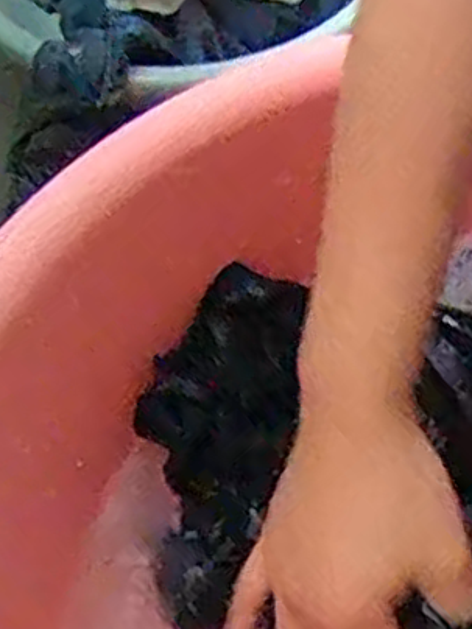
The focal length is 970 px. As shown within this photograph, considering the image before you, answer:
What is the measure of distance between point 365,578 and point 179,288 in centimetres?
15.6

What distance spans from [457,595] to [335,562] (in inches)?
1.80

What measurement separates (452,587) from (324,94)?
0.213 meters

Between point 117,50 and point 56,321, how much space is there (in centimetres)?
16.9

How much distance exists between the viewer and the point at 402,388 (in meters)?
0.353

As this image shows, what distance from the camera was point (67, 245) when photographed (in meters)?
0.392

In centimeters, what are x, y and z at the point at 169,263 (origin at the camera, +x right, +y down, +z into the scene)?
(-3.0, -2.3, 44.0)

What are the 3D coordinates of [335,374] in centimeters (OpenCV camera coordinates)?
(3.7, 2.2, 36.0)

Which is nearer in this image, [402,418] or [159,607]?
[402,418]

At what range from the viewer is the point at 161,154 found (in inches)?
15.96

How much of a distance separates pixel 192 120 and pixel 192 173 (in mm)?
23

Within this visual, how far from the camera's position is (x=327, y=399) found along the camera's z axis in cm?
36.5

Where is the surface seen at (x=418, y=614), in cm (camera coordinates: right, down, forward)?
(6.7, 10.9, 36.1)

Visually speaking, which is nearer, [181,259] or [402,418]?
[402,418]

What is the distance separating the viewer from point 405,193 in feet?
1.092

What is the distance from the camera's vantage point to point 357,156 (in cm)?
33.5

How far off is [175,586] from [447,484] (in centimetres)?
15.1

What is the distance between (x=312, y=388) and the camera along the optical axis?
371 mm

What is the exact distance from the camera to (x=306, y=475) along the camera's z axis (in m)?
0.373

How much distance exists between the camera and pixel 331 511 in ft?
1.212
